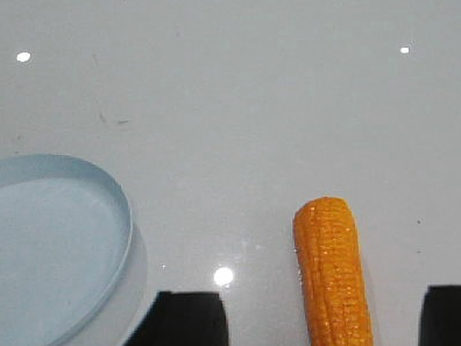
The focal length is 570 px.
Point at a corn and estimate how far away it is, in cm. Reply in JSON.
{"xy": [326, 235], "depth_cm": 37.6}
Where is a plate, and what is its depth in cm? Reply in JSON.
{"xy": [38, 226], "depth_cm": 44.6}
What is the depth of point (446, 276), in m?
0.400
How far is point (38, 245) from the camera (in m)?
0.434
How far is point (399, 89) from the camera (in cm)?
53.0
